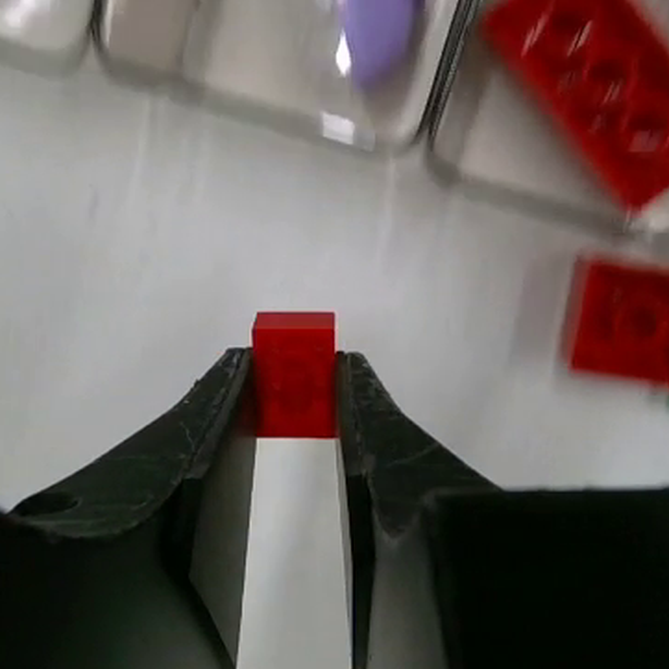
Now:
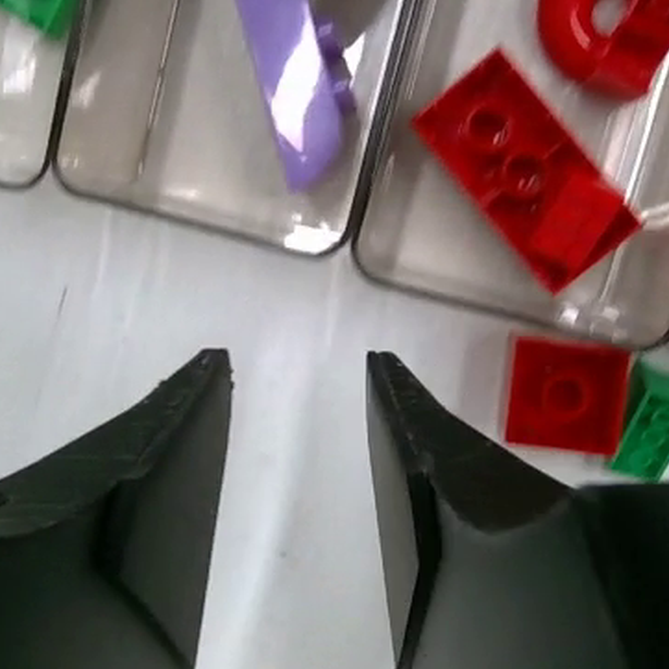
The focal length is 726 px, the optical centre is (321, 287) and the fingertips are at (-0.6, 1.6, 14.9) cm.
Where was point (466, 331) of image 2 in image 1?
[535, 247]
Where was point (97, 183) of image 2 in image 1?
[137, 73]
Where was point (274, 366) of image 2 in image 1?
[322, 280]
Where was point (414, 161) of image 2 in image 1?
[486, 60]
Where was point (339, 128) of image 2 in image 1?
[409, 19]
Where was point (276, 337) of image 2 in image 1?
[327, 246]
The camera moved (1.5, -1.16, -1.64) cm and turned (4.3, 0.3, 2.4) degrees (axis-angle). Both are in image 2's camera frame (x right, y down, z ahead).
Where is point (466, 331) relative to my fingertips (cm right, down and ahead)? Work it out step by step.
Same point in image 1: (535, 247)
Lens distortion: small
Without the rotation = (535, 247) rotated by (-4.3, -0.3, -2.4) degrees = (530, 293)
Disparity in x = 530 - 466 = 64 px
Pixels from centre = 530 - 321 = 209 px
Depth = (focal length * move right - pixels from centre * move ahead) / disparity = (726 * 1.5 - 209 * (-1.64)) / 64 = (1089 - (-342.76)) / 64 = 1431.76 / 64 = 22.4 cm
Right of the camera = (x - centre x) * depth / focal length = (466 - 321) * 22.4 / 726 = 4.5 cm
Down from the camera = (y - centre y) * depth / focal length = (331 - 287) * 22.4 / 726 = 1.4 cm
Offset = (right, down, depth) - fingertips = (4.5, 1.4, 22.4) - (-0.6, 1.6, 14.9) = (5.1, -0.2, 7.5) cm
If I closed now, would that point be between the fingertips? no
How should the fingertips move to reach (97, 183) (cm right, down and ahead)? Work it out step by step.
Same point in image 1: (137, 73)
Lens distortion: small
Without the rotation = (137, 73) rotated by (-4.3, -0.3, -2.4) degrees = (129, 139)
Disparity in y = 139 - 183 = -44 px
Pixels from centre = 139 - 287 = -148 px
Depth = (focal length * move down - pixels from centre * move ahead) / disparity = (726 * (-1.16) - (-148) * (-1.64)) / (-44) = (-842.16 - 242.72) / (-44) = -1084.88 / (-44) = 24.7 cm
Right of the camera = (x - centre x) * depth / focal length = (97 - 321) * 24.7 / 726 = -7.6 cm
Down from the camera = (y - centre y) * depth / focal length = (183 - 287) * 24.7 / 726 = -3.5 cm
Offset = (right, down, depth) - fingertips = (-7.6, -3.5, 24.7) - (-0.6, 1.6, 14.9) = (-7.0, -5.1, 9.8) cm
If I closed now, would that point be between the fingertips? no
